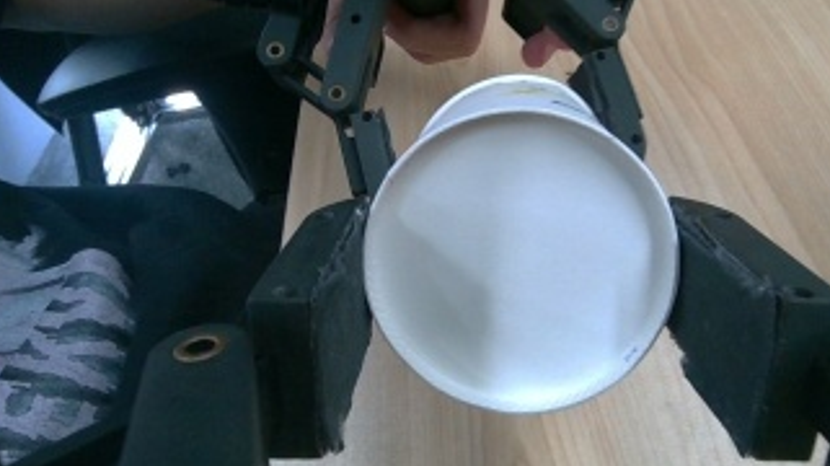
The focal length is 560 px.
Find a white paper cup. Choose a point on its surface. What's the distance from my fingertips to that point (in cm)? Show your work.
Where the fingertips would meet: pixel (511, 239), depth ≈ 11.2 cm
White paper cup: pixel (523, 231), depth ≈ 8.9 cm
Forward = object depth − fingertip depth = 8.9 − 11.2 = -2.3 cm
Right of the fingertips ≈ 0.0 cm
Down from the fingertips ≈ -0.3 cm
Straight-line distance = √(forward² + right² + down²) = √((-2.3)² + 0.0² + (-0.3)²) = 2.3 cm
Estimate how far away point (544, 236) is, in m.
0.089
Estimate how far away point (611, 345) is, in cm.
9.1
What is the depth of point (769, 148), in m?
0.266
